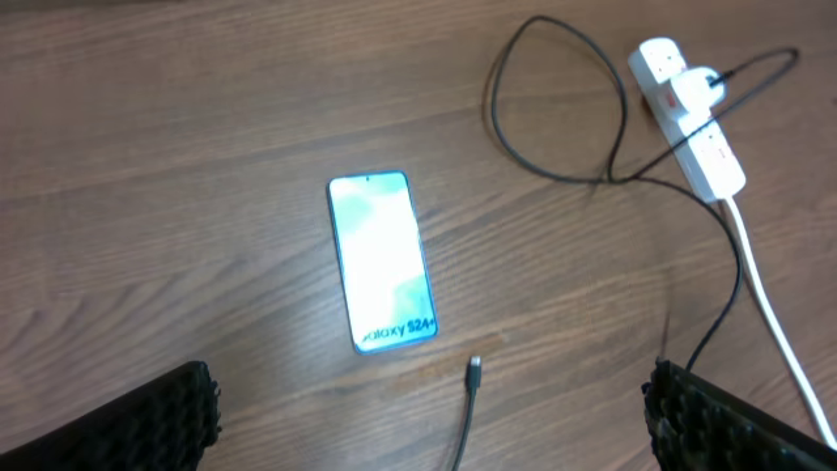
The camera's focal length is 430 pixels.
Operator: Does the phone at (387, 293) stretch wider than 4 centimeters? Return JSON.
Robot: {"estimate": true}
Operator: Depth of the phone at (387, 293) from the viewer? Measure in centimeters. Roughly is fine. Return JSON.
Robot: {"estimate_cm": 38}
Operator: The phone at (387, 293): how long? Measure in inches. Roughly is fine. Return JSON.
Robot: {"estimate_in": 6}
